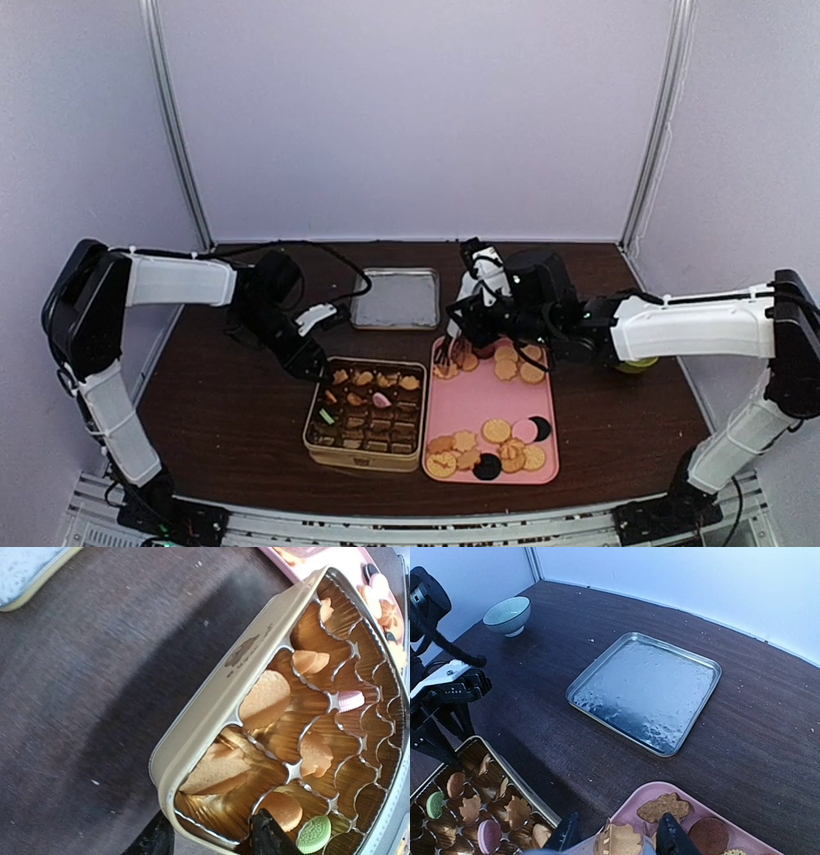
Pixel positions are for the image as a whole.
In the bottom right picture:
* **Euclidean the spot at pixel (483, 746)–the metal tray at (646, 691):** 0.240m.
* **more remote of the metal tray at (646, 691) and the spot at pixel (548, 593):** The spot at pixel (548, 593).
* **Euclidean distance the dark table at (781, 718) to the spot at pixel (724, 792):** 0.151m.
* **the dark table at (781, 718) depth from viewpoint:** 0.298m.
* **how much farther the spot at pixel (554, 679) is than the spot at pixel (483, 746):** 0.123m.
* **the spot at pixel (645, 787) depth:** 0.256m.
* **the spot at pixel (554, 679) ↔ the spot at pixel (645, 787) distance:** 0.233m.
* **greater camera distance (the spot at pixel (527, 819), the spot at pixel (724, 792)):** The spot at pixel (724, 792).
